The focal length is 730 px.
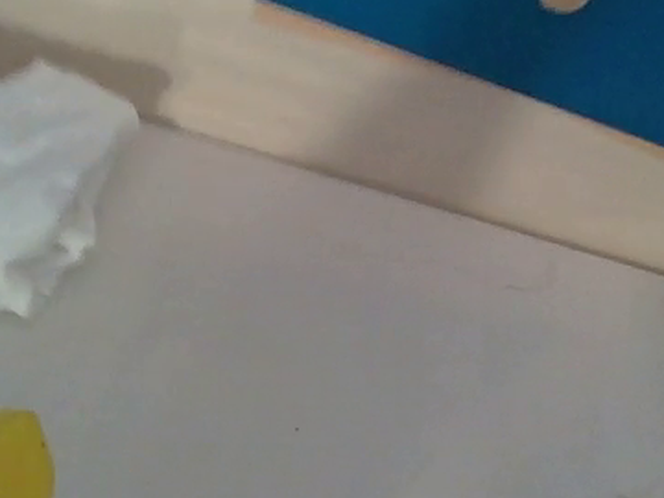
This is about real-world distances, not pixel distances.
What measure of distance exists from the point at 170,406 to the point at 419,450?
0.484ft

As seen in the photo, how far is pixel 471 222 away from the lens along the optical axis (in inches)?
23.44

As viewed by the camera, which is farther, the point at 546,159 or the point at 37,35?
the point at 546,159

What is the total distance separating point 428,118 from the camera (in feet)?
1.769

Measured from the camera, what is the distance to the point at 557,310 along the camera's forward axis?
0.567 meters

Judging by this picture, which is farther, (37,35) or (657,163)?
(657,163)

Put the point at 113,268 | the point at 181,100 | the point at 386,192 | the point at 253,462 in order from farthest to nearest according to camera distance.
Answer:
1. the point at 386,192
2. the point at 181,100
3. the point at 113,268
4. the point at 253,462

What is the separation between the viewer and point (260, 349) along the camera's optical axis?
1.463 feet

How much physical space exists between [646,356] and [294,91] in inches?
13.67

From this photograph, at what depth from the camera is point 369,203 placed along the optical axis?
56.4 cm

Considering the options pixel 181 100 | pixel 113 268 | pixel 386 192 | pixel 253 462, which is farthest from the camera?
pixel 386 192

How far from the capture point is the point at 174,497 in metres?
0.375

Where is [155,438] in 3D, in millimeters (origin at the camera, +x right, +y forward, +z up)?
(-89, 390, -95)

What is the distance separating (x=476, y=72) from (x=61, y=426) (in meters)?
0.343

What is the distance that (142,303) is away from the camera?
0.437 metres

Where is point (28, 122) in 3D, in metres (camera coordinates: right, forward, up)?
(-0.186, 0.456, 0.078)

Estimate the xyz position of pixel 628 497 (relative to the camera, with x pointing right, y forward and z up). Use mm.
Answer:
(194, 476, -162)

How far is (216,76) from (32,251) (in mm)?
175

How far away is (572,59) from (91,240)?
34.4cm

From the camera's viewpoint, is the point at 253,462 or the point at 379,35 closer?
the point at 253,462

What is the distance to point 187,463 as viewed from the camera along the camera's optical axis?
0.388 m

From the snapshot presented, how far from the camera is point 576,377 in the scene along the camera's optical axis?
1.732 feet

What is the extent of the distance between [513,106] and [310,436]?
0.280 m
